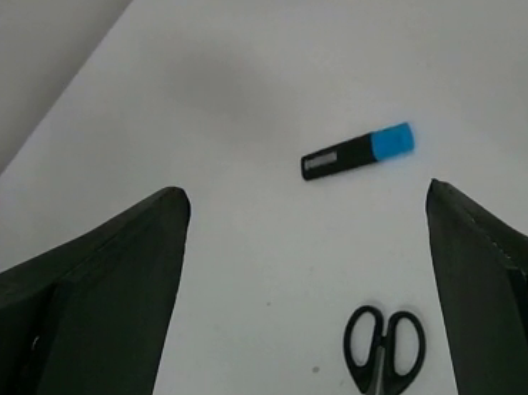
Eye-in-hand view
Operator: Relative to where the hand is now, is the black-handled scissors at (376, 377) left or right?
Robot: That's right.
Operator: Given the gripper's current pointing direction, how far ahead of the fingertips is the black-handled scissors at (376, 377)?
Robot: 4.0 centimetres.
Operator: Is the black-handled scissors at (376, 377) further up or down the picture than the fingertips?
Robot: In the picture, the black-handled scissors at (376, 377) appears further down.
